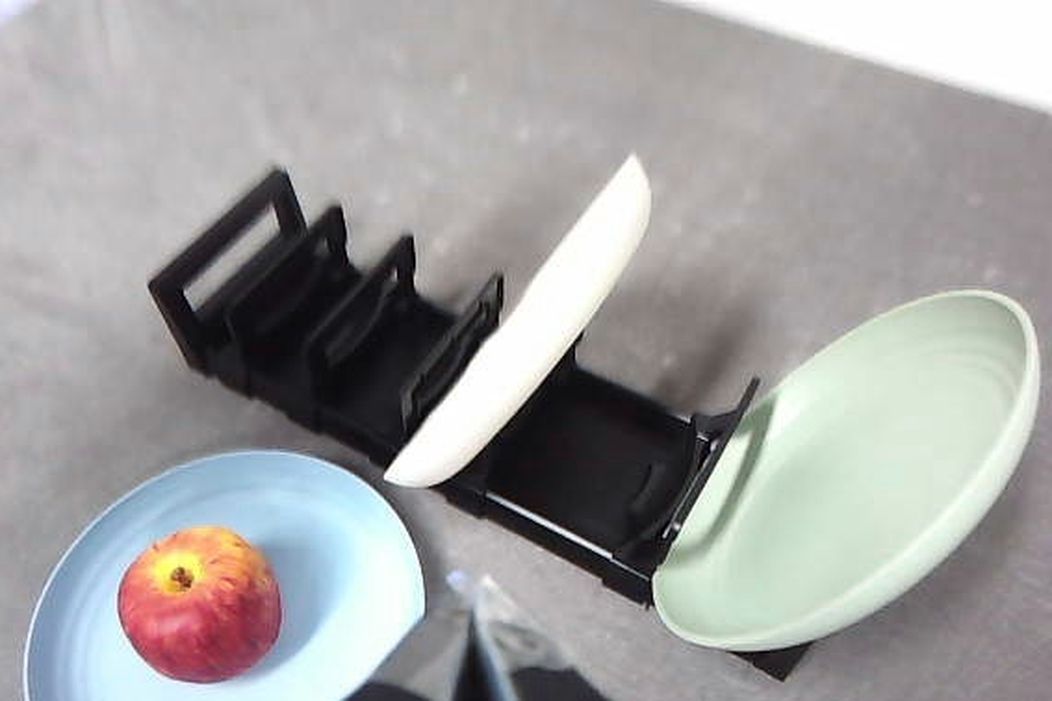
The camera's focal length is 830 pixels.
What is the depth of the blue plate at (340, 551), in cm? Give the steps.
Physical size ≈ 19.5 cm
Edges: (35, 613), (423, 602)
Apparent size = sqrt((423 - 35)^2 + (613 - 602)^2) = 388 px
Depth = focal length * physical size / apparent size = 830 * 19.5 / 388 = 41.7 cm
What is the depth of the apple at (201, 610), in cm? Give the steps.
Physical size ≈ 7.2 cm
Edges: (169, 537), (231, 676)
Apparent size = sqrt((231 - 169)^2 + (676 - 537)^2) = 152 px
Depth = focal length * physical size / apparent size = 830 * 7.2 / 152 = 39.3 cm
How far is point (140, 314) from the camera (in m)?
0.57
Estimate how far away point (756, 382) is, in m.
0.43
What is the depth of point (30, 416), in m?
0.53
